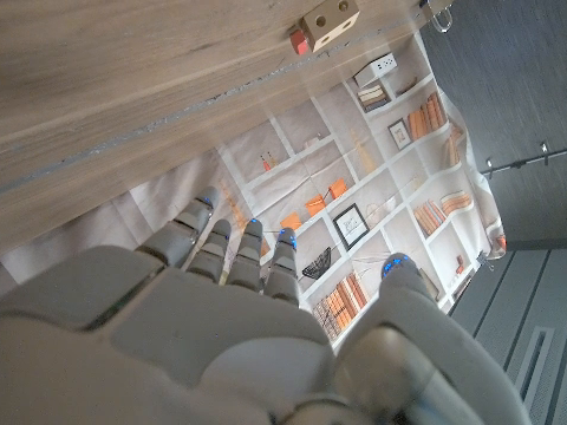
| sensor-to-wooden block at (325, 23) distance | 31.0 centimeters |
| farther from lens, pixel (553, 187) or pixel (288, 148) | pixel (553, 187) |
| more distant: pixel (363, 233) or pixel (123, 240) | pixel (363, 233) |
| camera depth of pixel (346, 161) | 80.7 centimeters |
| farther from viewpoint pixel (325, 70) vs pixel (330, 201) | pixel (330, 201) |
